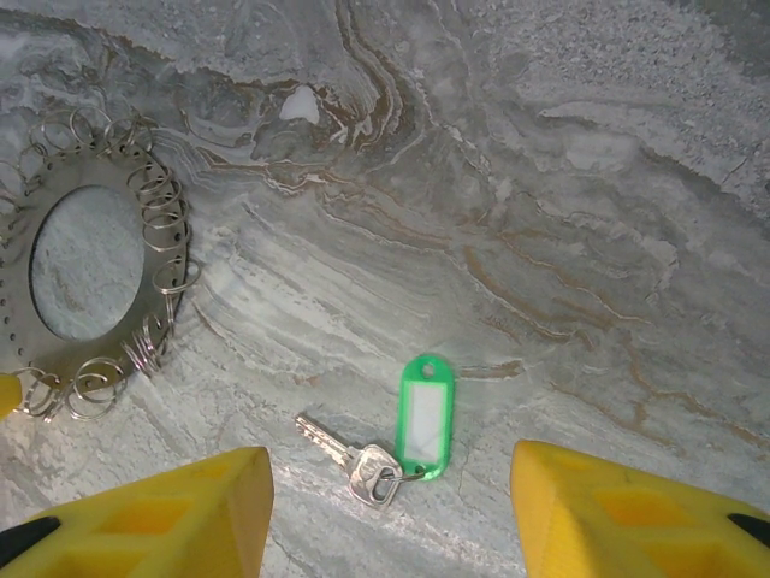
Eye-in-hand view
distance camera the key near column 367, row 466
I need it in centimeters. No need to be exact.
Around 19 cm.
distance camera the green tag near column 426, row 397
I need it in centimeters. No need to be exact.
Around 19 cm.
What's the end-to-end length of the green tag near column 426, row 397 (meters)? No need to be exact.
Estimated 0.05 m.
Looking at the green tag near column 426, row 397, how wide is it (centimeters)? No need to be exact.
My estimate is 2 cm.
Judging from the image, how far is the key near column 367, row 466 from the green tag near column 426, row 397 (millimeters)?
Just about 38 mm.
